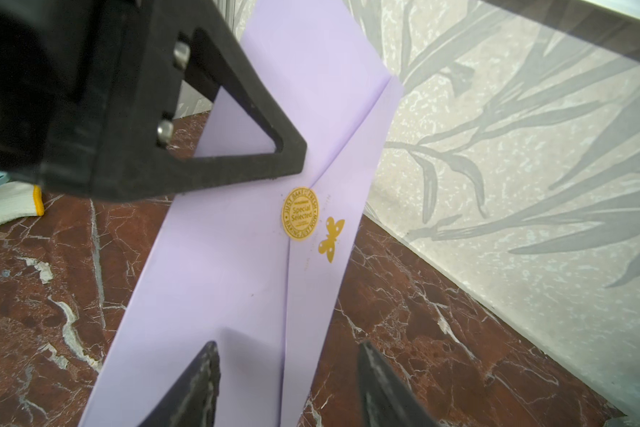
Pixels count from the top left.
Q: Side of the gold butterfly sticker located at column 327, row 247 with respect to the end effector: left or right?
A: My answer: right.
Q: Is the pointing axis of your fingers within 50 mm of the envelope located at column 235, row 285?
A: Yes.
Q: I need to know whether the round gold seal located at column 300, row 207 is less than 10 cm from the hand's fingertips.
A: Yes.
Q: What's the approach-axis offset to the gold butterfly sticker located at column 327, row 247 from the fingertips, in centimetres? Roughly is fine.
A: I'd say 5 cm.
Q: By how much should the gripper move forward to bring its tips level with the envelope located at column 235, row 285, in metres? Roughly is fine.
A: About 0.02 m along the axis.
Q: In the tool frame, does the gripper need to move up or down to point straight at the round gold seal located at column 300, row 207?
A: It's up.
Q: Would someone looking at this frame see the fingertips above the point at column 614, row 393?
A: Yes.
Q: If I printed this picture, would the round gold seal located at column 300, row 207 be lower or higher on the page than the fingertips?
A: In the picture, the round gold seal located at column 300, row 207 appears higher than the fingertips.
